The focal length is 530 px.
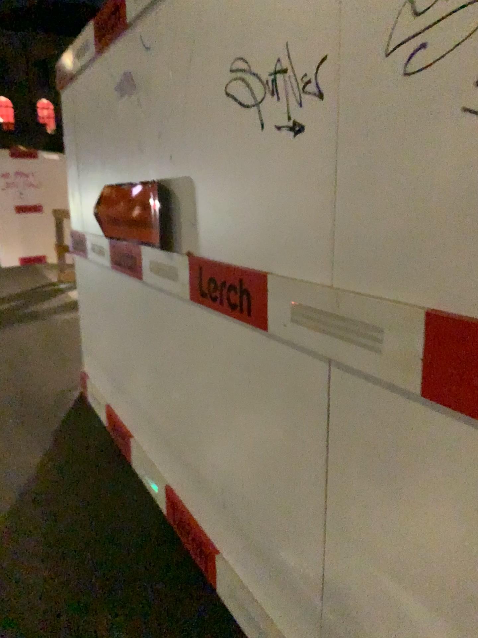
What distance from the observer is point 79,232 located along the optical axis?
299 centimetres

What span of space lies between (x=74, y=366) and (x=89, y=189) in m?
1.75

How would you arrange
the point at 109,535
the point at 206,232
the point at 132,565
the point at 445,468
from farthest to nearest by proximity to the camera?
the point at 109,535 > the point at 132,565 > the point at 206,232 > the point at 445,468

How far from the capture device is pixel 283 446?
1.34 m

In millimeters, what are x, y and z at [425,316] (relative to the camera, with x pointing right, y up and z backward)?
(301, -7, -856)

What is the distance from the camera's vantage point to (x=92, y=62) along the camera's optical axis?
2.53 meters

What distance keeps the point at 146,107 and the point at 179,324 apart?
79 centimetres

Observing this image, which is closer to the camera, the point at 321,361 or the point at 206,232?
the point at 321,361

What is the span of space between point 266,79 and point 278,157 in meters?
0.18

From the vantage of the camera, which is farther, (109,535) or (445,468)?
(109,535)

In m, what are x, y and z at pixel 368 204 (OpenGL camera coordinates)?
(0.24, 0.20, -0.98)

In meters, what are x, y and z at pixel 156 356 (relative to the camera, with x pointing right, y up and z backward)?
(-0.33, -0.18, -2.14)

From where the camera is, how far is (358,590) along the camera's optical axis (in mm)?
1133

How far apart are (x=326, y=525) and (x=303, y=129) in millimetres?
877

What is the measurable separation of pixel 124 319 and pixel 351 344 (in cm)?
169

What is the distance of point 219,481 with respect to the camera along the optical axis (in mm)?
1736

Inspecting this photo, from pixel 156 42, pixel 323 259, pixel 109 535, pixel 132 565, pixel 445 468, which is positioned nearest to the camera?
pixel 445 468

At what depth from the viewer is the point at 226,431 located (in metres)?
1.64

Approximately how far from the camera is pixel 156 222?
76.3 inches

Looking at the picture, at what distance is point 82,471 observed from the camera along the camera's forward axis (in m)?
2.62

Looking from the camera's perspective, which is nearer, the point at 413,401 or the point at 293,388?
the point at 413,401

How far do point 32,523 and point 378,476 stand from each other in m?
1.72

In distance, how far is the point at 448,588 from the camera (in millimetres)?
910
